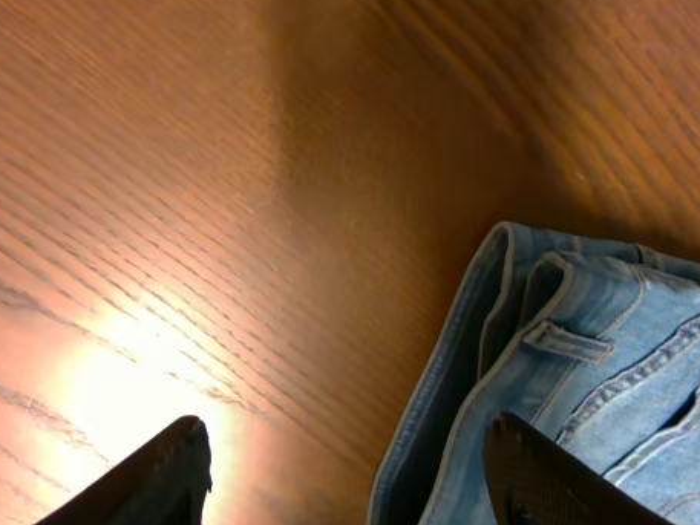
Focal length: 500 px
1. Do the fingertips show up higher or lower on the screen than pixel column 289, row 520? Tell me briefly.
The fingertips are higher in the photo.
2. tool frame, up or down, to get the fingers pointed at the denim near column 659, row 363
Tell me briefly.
It's down.
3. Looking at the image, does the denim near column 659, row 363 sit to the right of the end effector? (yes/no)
yes
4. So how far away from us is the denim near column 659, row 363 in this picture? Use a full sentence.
Along the camera's viewing axis, the denim near column 659, row 363 is 249 mm out.
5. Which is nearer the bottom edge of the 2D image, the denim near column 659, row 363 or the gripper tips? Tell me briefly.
The gripper tips are nearer the bottom of the 2D image than the denim near column 659, row 363.
